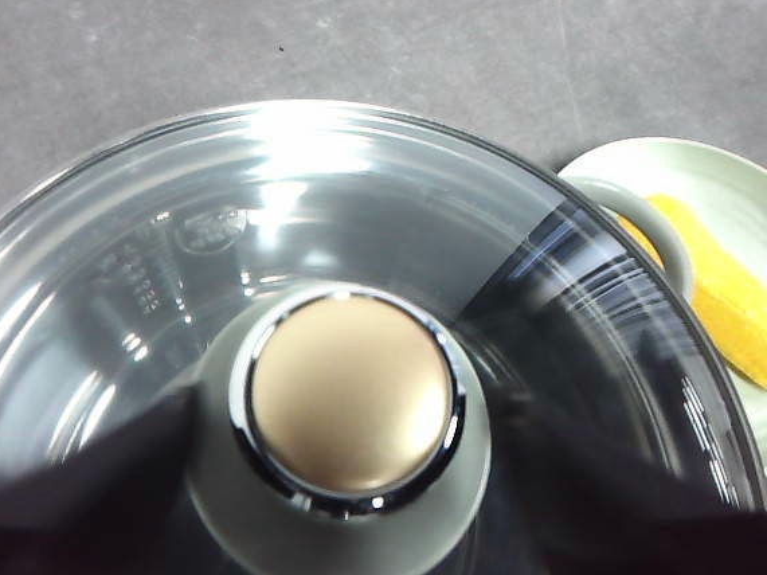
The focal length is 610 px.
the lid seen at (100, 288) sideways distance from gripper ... 0.08 meters to the left.
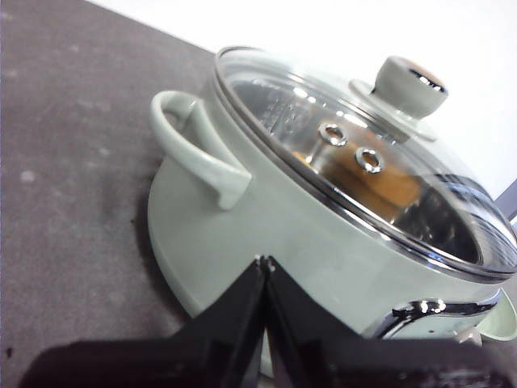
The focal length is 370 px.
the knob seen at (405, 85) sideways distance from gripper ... 0.09 meters to the right.
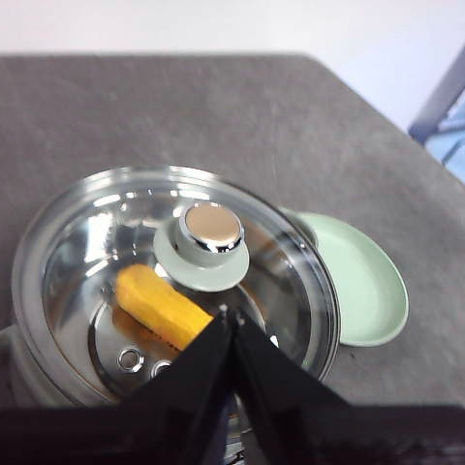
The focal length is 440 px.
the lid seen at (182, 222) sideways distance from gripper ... 0.03 meters to the left.
